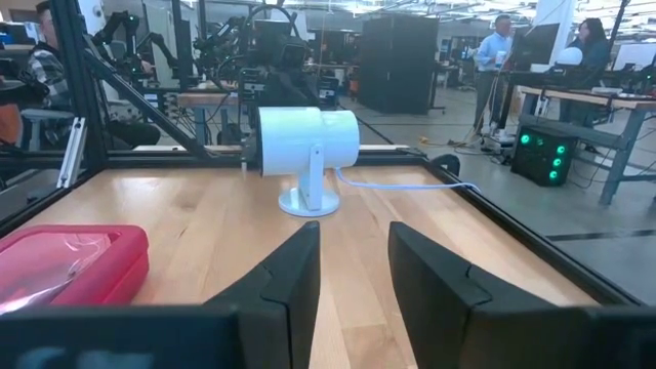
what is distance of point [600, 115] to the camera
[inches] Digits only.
125.8
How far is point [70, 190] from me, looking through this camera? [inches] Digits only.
23.1
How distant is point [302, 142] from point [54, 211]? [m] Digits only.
0.397
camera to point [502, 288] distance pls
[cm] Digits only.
6.6
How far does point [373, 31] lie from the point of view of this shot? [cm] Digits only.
469.7
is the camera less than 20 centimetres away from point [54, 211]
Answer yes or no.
No.
